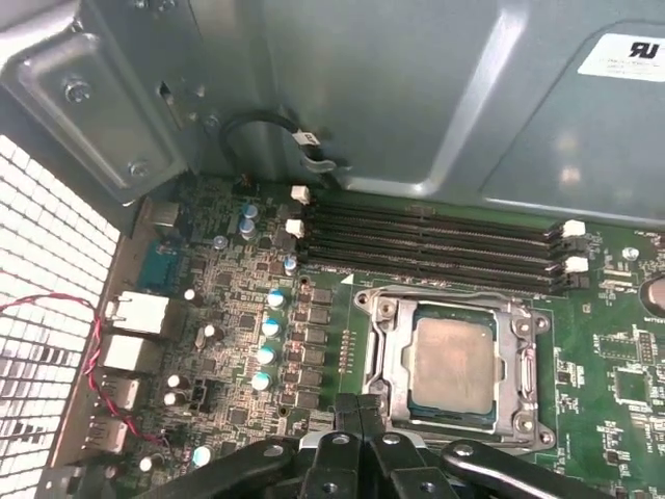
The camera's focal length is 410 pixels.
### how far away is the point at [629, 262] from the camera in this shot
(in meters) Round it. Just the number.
0.23

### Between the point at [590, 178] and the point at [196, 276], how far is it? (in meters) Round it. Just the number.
0.21

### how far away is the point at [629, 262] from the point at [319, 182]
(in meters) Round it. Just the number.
0.18

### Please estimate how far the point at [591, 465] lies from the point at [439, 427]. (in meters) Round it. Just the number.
0.07

